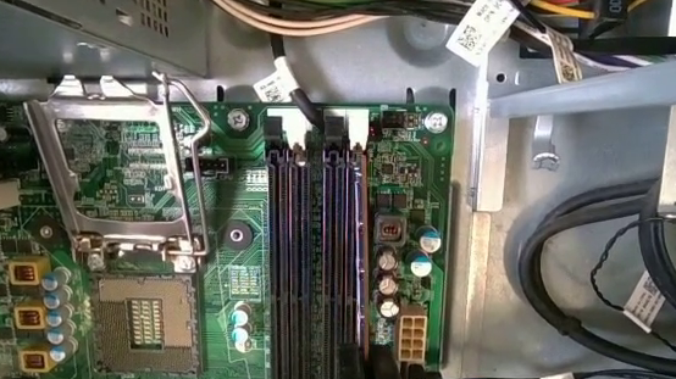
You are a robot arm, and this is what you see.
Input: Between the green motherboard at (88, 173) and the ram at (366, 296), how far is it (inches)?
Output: Close to 4.5 in.
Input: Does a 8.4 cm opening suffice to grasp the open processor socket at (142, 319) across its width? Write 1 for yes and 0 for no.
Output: 1
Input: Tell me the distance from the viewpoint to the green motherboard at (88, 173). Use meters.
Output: Looks like 0.180 m.
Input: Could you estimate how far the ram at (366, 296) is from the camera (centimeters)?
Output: Roughly 17.4 cm from the viewpoint.
